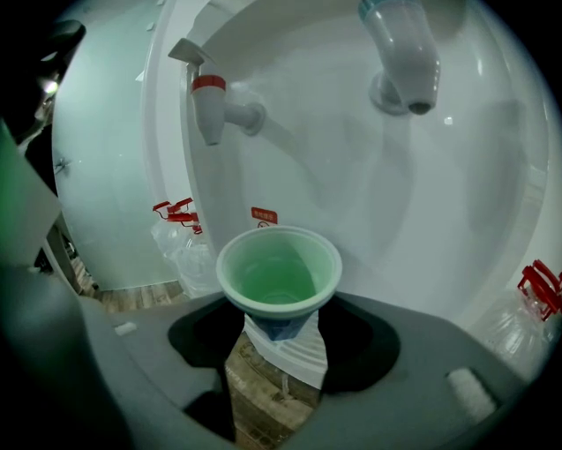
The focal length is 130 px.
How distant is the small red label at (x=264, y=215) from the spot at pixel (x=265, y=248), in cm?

Approx. 4.6 cm.

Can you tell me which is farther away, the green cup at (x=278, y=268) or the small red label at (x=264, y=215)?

The small red label.

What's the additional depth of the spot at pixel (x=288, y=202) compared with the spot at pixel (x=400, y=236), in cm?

Approx. 4.1 cm.

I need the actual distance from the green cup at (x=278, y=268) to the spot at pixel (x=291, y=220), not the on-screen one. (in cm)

Approx. 4.2 cm.

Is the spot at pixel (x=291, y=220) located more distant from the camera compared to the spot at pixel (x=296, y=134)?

Yes.

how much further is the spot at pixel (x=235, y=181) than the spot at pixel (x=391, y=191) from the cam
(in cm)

Approx. 6.9 cm.

